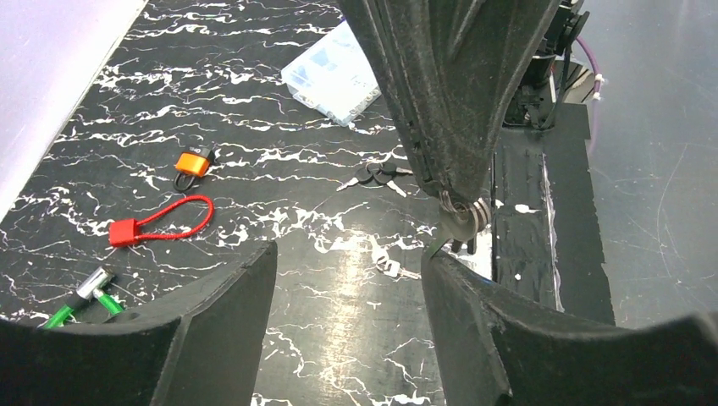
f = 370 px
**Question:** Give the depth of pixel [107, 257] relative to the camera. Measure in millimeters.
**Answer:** Its depth is about 491 mm.

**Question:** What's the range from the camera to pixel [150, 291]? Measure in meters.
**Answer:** Maybe 0.460 m.

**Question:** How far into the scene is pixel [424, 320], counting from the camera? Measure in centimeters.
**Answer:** Maybe 40.5 cm.

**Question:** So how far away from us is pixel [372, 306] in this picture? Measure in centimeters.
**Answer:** It's 41.9 cm away.

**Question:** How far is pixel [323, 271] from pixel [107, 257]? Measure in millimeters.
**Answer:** Around 300 mm.

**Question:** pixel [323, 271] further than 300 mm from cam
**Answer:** yes

